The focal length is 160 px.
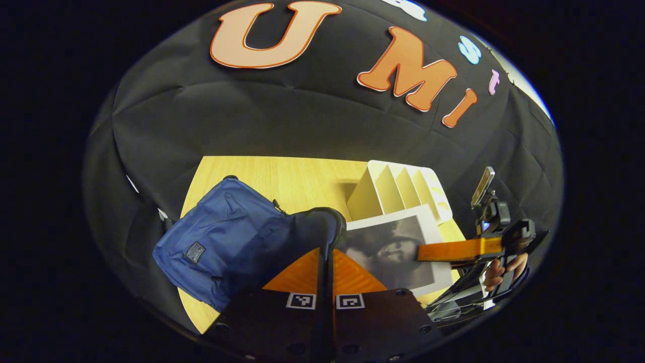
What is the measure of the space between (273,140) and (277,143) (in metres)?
0.02

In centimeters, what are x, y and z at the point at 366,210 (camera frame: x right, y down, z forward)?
(12.9, 8.4, 44.3)

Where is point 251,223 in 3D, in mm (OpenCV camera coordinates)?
(-163, 101, 341)

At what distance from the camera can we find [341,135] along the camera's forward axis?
22.85 inches

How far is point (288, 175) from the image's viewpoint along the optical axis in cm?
58.4

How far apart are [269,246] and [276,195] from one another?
234 millimetres

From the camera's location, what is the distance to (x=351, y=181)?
63.8 cm

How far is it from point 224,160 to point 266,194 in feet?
0.84

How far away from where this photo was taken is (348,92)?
1.338 ft

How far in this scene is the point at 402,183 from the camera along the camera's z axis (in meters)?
0.48

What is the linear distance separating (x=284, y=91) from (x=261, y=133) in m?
0.20

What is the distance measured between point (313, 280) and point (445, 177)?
4.732ft

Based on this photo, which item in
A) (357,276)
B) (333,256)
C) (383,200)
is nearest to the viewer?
(357,276)

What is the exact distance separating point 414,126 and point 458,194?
3.337 ft

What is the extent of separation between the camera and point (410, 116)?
0.52 metres

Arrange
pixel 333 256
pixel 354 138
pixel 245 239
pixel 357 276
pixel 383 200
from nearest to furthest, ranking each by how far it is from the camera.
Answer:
1. pixel 357 276
2. pixel 333 256
3. pixel 245 239
4. pixel 383 200
5. pixel 354 138

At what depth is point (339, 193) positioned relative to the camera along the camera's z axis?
585mm

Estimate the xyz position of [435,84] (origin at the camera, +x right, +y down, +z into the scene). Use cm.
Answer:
(42.4, -42.0, 37.0)

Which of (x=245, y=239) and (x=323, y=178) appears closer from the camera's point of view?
(x=245, y=239)

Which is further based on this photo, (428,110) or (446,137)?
(446,137)

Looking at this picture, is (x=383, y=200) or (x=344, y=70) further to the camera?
(x=383, y=200)

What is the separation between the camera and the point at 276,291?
0.224ft

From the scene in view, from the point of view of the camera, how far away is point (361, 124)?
538 mm
